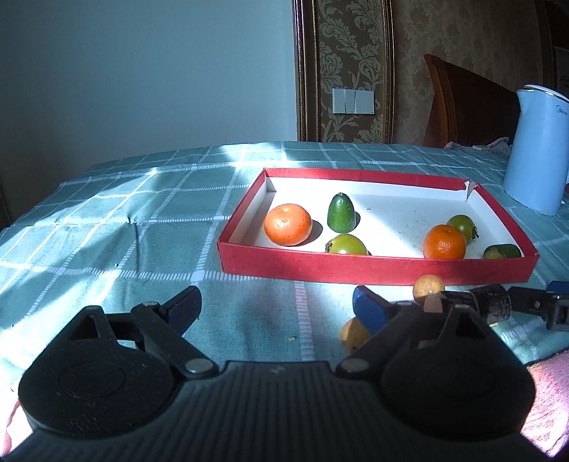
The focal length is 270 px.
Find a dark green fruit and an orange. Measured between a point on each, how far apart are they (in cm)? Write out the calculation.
Dark green fruit: at (340, 209), depth ≈ 26.2 cm
Orange: at (287, 225), depth ≈ 24.3 cm
Difference across the image ≈ 5.7 cm
Depth difference = 26.2 − 24.3 = 1.9 cm
Total distance = √(difference across the image² + depth difference²) = √(5.7² + 1.9²) = 6.0 cm
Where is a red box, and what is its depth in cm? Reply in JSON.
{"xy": [398, 207], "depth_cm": 31.8}
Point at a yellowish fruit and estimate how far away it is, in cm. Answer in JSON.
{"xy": [427, 284], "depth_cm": 17.1}
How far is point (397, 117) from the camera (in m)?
0.973
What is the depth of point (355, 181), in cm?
35.1
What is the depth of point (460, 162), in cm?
54.4
